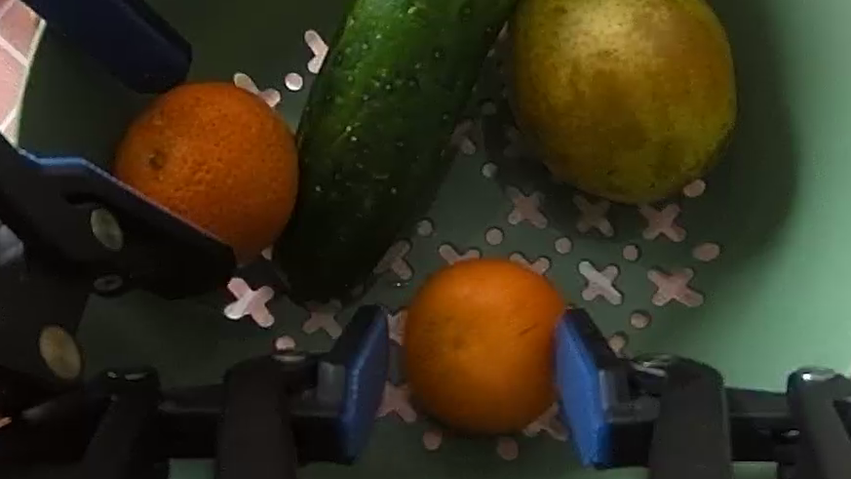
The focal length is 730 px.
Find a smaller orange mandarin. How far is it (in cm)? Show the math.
Location: (483, 339)
Opposite edges: (470, 434), (490, 258)
Apparent span = sqrt((490 - 470)^2 + (434 - 258)^2) = 177 px
Physical span: about 3.7 cm
Depth = focal length * physical span / apparent span = 730 * 3.7 / 177 = 15.3 cm
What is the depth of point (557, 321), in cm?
14.6
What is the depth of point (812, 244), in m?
0.15
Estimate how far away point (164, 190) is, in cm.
14.6
